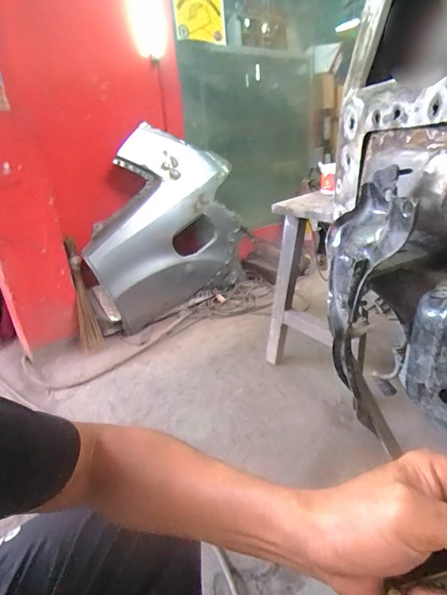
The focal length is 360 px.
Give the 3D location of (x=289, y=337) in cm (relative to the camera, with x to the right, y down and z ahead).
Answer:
(28.9, 17.5, 156.7)

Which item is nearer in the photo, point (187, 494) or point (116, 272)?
point (187, 494)

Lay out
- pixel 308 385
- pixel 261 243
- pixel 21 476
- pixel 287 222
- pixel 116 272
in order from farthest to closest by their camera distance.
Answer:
1. pixel 261 243
2. pixel 116 272
3. pixel 308 385
4. pixel 287 222
5. pixel 21 476

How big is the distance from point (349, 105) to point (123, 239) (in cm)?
131.6

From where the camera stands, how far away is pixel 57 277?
4.895 ft

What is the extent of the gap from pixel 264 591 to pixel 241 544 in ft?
2.008

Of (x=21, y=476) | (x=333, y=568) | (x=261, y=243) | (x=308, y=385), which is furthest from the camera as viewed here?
(x=261, y=243)

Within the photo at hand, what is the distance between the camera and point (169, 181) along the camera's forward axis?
1.653 m

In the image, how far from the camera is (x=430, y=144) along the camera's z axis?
312mm

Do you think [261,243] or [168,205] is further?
[261,243]

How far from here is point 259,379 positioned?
1.273 m

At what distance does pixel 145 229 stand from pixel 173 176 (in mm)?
278

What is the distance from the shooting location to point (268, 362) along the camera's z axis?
1.350 meters

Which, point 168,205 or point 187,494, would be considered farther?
point 168,205

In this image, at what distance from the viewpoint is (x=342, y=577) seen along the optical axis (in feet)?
0.674

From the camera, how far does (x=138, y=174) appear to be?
1.614 metres

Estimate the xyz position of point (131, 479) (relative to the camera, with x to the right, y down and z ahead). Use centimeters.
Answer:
(-8.2, 16.2, 31.7)

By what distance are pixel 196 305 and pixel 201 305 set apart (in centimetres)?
2.7

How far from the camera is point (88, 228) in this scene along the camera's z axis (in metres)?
1.777

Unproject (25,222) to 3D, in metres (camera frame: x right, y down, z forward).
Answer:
(-0.733, -0.276, 1.322)

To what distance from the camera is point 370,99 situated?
38.9 cm

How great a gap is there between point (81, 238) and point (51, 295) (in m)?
0.401

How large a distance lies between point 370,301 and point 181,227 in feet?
3.916
